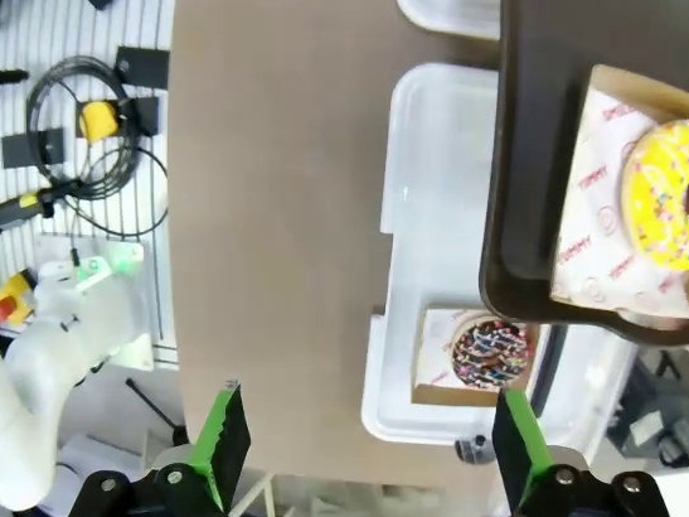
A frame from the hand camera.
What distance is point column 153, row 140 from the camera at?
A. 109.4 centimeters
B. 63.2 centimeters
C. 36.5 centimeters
B
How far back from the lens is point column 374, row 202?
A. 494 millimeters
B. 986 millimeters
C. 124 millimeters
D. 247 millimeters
A
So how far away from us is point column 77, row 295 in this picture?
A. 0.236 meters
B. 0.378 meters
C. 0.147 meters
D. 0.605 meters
D
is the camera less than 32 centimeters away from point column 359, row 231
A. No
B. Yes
A
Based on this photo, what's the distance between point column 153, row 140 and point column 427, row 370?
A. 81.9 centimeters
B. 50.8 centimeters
B
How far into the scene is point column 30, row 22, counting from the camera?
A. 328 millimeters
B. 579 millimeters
B
